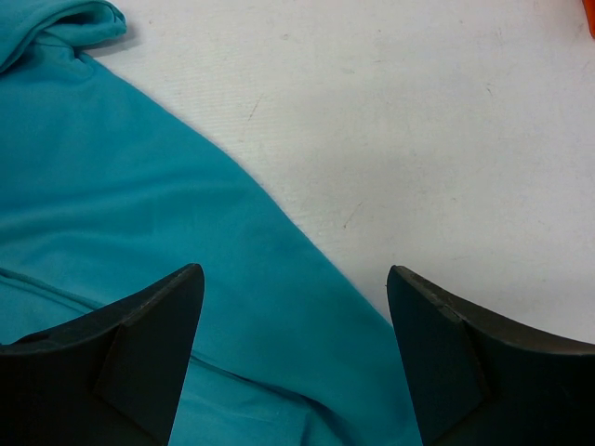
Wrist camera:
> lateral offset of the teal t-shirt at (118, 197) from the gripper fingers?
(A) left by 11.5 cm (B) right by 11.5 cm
A
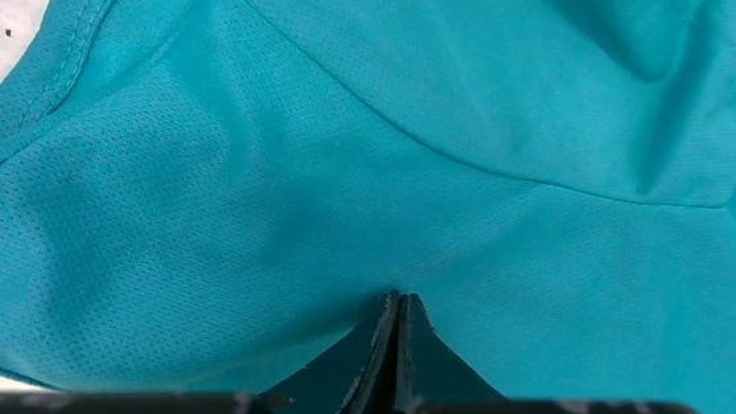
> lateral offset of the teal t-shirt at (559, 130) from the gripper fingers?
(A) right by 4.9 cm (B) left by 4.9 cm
A
